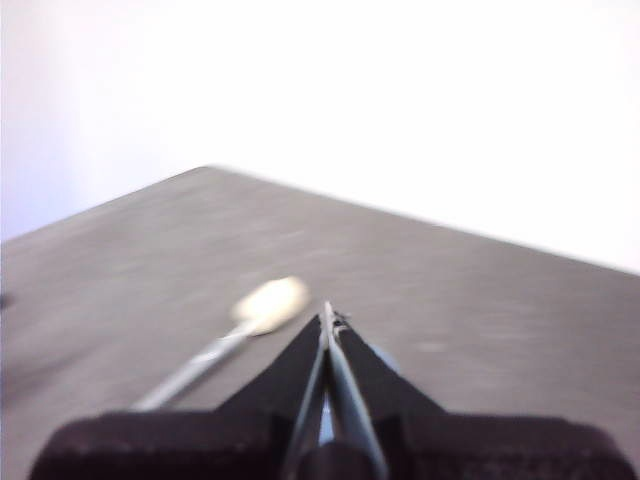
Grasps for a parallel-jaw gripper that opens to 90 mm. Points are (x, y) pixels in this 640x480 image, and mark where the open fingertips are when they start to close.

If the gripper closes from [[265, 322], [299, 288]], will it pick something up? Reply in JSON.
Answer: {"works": false, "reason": "slips"}

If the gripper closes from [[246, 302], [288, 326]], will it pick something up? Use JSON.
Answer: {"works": true}

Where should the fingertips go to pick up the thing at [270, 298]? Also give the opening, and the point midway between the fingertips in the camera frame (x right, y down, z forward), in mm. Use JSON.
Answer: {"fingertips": [[230, 313], [266, 339]], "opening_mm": 75, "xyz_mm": [-106, 116, 595]}

